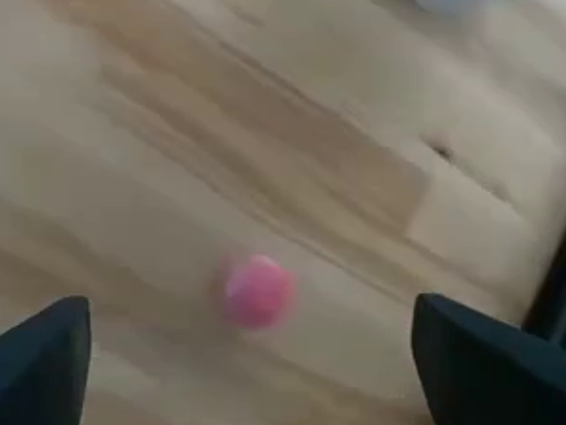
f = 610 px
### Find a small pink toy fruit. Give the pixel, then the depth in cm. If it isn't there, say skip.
(x=258, y=290), 28.6 centimetres

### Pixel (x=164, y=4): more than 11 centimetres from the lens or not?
yes

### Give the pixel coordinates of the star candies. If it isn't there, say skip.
skip

